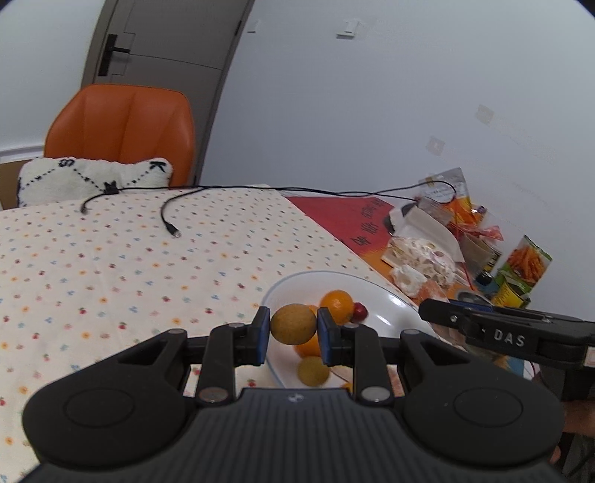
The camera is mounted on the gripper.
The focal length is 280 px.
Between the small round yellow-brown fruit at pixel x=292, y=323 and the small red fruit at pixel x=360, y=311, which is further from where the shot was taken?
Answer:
The small red fruit is the farther one.
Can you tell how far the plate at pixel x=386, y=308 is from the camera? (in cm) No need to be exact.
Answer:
32cm from the camera.
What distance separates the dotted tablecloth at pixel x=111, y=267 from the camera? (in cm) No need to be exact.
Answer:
It's 25cm away.
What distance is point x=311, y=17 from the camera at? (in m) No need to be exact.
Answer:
It's about 0.97m away.
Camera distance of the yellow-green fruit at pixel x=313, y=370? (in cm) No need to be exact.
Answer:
21cm, roughly.
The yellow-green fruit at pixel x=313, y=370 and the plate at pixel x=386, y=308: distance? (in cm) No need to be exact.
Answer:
Straight line: 15cm.
